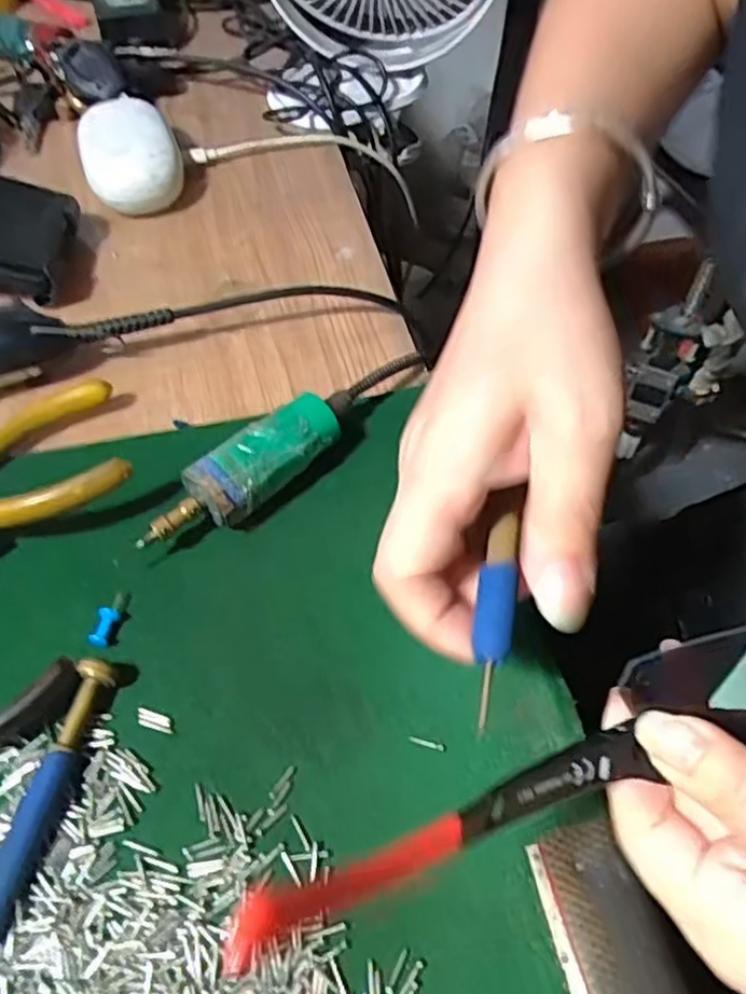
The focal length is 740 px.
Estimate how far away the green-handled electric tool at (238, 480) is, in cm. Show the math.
Edge pixels: (137, 547), (336, 413)
True size across the view ≈ 9.8 cm
Size in the image = √((336 − 137)² + (547 − 413)²) = 240 px
Distance from the camera = focal length × true size ÷ size in the image = 740 × 9.8 ÷ 240 = 30.2 cm
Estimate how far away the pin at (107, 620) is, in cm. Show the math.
Edge pixels: (119, 592), (97, 649)
True size across the view ≈ 2.3 cm
Size in the image = √((119 − 97)² + (649 − 592)²) = 61 px
Distance from the camera = focal length × true size ÷ size in the image = 740 × 2.3 ÷ 61 = 27.9 cm
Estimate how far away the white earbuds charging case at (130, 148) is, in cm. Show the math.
Edge pixels: (129, 96), (129, 216)
True size across the view ≈ 7.3 cm
Size in the image = 216 − 96 = 120 px
Distance from the camera = focal length × true size ÷ size in the image = 740 × 7.3 ÷ 120 = 45.0 cm
